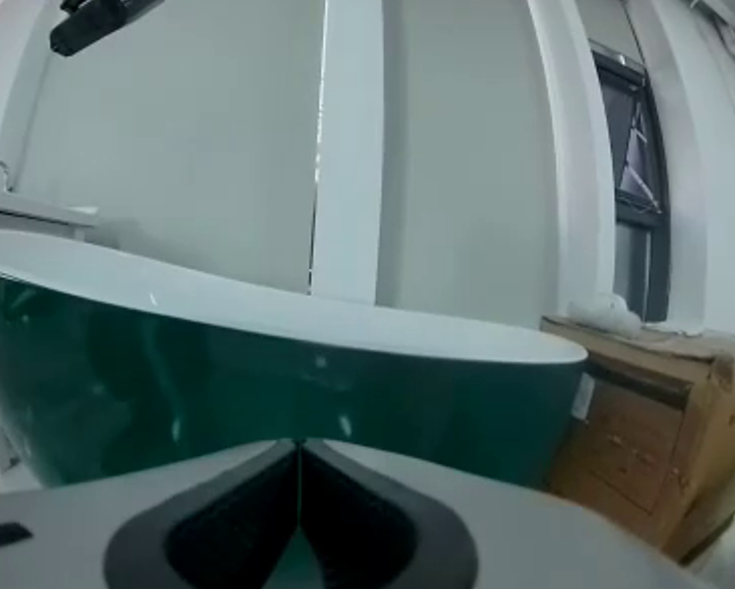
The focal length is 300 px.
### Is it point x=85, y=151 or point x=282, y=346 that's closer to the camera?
point x=282, y=346

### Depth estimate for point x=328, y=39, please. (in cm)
91.2

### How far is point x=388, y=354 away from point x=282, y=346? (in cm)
10.9

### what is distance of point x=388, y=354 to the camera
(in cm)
31.5

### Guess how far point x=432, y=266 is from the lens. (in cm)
115.1

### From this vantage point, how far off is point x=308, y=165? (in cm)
108.7

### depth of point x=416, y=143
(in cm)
111.9

